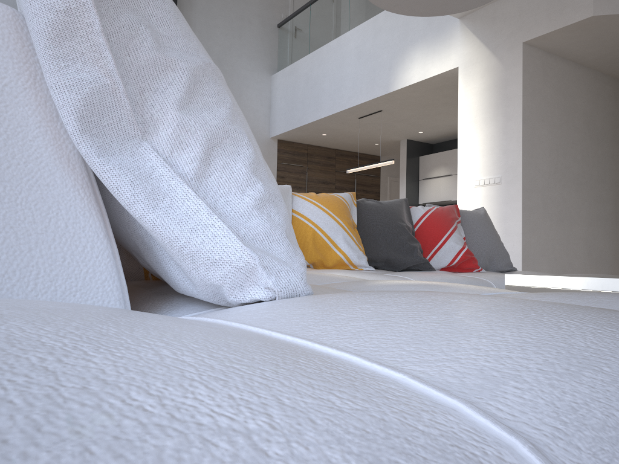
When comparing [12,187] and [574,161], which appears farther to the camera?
[574,161]

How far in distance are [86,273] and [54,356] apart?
1.29 ft

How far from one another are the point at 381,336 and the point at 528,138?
16.5ft

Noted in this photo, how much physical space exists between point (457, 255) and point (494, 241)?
0.44 metres

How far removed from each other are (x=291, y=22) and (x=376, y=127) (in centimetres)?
233

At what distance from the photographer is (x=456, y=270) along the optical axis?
2900 millimetres

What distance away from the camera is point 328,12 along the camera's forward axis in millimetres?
7769

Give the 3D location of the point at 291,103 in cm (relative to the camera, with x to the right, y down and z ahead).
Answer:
(-28, -200, 834)

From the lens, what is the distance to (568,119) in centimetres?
521

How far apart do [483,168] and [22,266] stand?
5069 mm

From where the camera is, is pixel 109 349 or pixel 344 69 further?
pixel 344 69

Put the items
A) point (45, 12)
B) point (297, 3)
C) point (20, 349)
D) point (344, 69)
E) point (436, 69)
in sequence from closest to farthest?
1. point (20, 349)
2. point (45, 12)
3. point (436, 69)
4. point (344, 69)
5. point (297, 3)

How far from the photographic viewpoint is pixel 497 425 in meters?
0.19

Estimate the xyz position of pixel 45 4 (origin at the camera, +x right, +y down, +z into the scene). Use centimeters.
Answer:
(-24, -21, 49)

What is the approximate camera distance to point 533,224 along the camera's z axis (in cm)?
485

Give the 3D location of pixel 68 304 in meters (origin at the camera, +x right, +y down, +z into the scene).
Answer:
(-0.15, 0.04, 0.33)

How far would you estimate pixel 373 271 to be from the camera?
2.45 metres

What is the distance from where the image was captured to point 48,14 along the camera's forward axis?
489 millimetres

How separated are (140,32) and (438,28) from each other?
579cm

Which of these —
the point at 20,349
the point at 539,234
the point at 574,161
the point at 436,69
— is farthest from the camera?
the point at 436,69

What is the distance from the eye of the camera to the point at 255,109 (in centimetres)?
877

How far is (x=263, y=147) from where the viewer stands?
8827 mm

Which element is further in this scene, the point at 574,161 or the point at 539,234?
the point at 574,161
